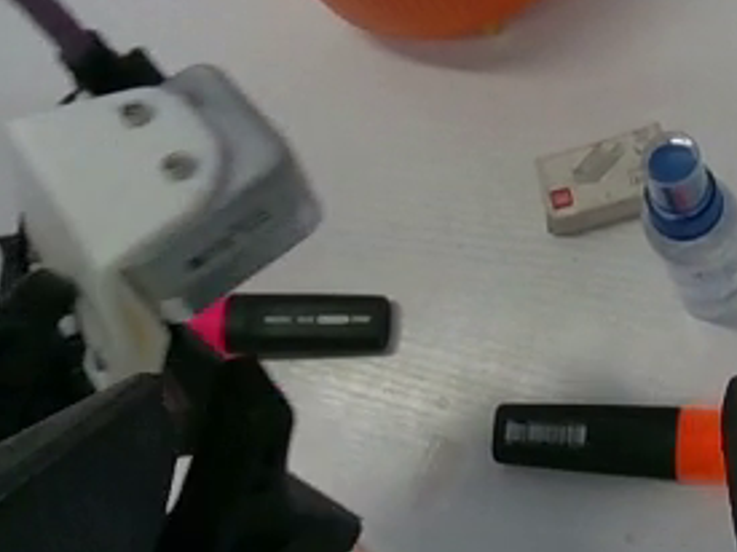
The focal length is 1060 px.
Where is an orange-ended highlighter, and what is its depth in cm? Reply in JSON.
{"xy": [671, 443], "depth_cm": 38.6}
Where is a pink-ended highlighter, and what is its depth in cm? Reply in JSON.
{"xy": [266, 328], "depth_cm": 45.2}
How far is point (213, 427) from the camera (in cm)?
24.3
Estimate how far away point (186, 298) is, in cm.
21.3
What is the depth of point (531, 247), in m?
0.441
